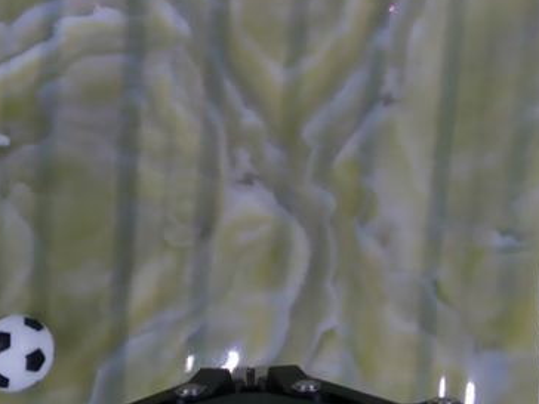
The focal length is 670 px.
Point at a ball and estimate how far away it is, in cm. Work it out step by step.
Position in the image: (15, 339)
Endpoints: (14, 315), (14, 391)
Size in pixels = 391 - 315 = 76 px
True size ≈ 3.4 cm
Depth = focal length * true size / size in pixels = 670 * 3.4 / 76 = 30.0 cm
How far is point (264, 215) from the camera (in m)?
0.341
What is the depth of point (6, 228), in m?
0.333
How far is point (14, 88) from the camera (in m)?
0.327
